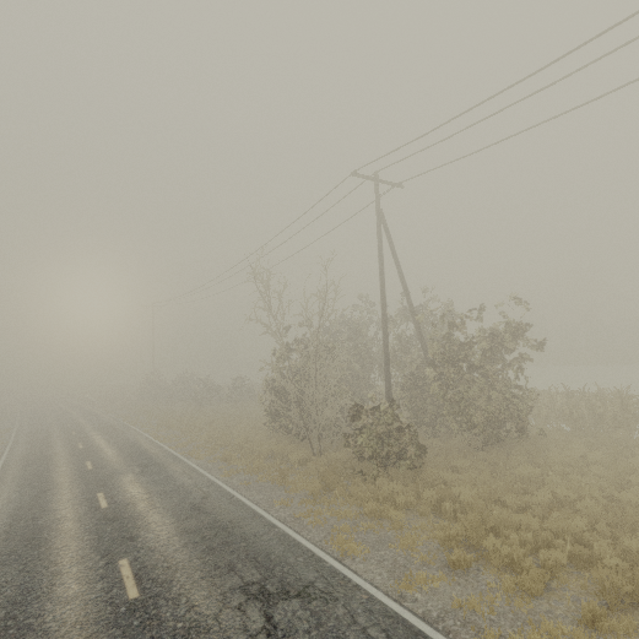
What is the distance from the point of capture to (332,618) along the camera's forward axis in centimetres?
651

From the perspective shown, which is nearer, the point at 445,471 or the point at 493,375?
the point at 445,471

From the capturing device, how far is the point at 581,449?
14.2 m

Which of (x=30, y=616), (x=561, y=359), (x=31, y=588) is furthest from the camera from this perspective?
(x=561, y=359)

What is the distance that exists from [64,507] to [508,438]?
50.8ft

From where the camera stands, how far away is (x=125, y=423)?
98.8ft

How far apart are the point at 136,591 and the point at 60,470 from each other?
1266cm

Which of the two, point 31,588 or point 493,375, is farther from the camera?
point 493,375

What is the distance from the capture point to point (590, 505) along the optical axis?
31.3 ft

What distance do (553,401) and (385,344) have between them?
8.94 metres

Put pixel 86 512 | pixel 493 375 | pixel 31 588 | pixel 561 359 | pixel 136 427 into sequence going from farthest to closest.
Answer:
pixel 561 359 > pixel 136 427 > pixel 493 375 > pixel 86 512 > pixel 31 588

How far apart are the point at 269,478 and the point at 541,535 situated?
28.9 ft

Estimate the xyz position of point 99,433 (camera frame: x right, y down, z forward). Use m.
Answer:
(-14.76, 7.70, 26.04)

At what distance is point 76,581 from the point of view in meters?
8.09

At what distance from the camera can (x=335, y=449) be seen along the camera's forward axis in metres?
17.2

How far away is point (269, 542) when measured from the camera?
9.26 m

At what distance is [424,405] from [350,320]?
9.14 meters

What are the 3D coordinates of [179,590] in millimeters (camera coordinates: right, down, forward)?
(-2671, 5169, 7508)

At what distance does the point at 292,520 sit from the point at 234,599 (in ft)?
12.3

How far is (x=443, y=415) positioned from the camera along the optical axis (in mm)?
15552

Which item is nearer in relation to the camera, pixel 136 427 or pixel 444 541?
pixel 444 541

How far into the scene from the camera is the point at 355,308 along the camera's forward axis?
25.5 metres
